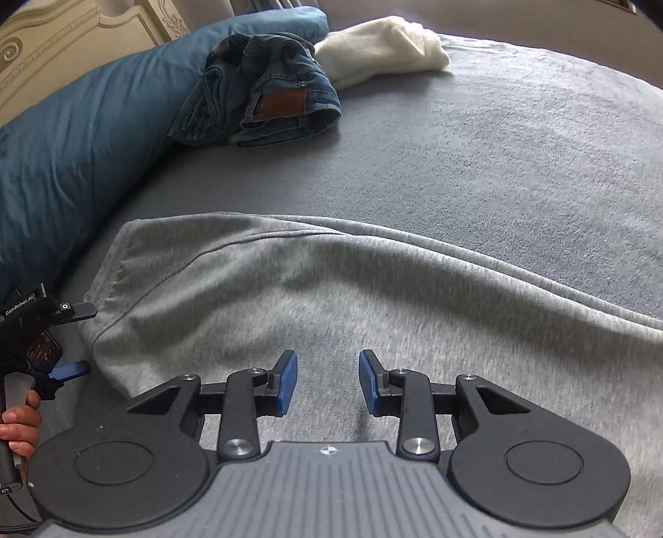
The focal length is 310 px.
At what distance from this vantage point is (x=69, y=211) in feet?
1.217

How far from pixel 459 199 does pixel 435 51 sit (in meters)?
0.325

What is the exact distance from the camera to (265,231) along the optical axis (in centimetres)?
24.2

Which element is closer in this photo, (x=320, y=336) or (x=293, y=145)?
(x=320, y=336)

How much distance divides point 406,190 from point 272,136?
8.93 inches

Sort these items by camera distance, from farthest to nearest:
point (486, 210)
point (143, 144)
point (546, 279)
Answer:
1. point (143, 144)
2. point (486, 210)
3. point (546, 279)

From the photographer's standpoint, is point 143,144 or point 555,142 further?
point 143,144

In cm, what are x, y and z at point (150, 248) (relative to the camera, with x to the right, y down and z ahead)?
(-18.7, -4.2, 28.5)

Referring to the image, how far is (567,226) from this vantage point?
0.190 meters

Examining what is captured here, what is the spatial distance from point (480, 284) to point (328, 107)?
285 mm

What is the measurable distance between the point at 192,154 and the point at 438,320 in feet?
1.611

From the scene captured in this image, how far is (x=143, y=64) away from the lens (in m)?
0.411

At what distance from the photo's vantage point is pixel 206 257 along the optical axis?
0.257 m

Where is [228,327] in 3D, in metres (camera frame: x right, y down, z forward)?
(-0.076, 0.030, 0.226)

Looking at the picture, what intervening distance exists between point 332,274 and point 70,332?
0.397 meters

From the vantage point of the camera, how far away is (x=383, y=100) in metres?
0.365

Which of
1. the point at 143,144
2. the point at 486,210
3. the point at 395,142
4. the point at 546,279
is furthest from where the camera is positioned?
the point at 143,144

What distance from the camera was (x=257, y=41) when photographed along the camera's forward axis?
33.8 centimetres

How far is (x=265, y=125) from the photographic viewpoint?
384 mm

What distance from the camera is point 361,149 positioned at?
31.4cm

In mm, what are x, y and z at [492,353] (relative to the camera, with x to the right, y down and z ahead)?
(94, 38, 159)

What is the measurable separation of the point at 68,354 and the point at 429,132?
532 mm

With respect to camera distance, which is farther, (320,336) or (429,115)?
(429,115)
